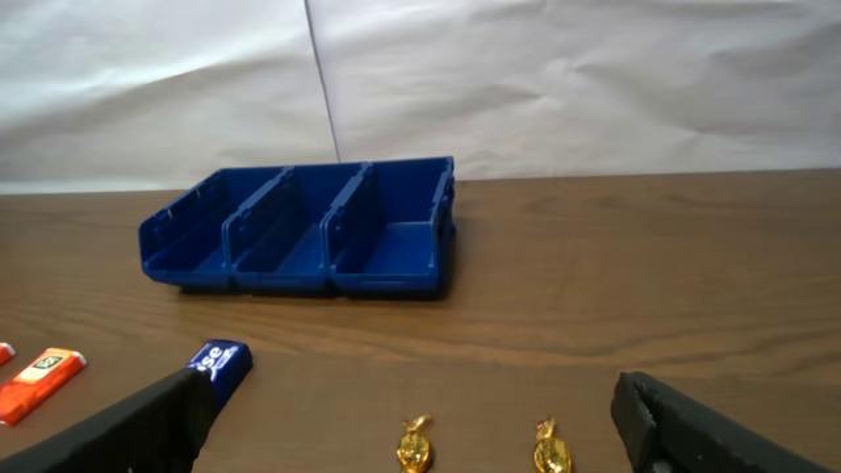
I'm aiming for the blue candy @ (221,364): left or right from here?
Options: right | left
left
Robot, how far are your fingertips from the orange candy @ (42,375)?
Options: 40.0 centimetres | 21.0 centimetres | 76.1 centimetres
40.0 centimetres
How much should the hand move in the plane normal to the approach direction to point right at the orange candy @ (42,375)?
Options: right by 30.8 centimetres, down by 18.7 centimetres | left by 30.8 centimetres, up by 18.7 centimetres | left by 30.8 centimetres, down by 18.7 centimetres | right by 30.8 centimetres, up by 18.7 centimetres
left by 30.8 centimetres, down by 18.7 centimetres
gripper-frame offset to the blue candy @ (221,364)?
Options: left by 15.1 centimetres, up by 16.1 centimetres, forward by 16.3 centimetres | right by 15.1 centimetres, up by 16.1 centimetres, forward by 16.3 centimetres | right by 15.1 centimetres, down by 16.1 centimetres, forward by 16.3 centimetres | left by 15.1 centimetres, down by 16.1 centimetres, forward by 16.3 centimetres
left by 15.1 centimetres, down by 16.1 centimetres, forward by 16.3 centimetres
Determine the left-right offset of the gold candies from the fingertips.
Left by 0.4 centimetres
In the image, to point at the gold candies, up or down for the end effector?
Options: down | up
down
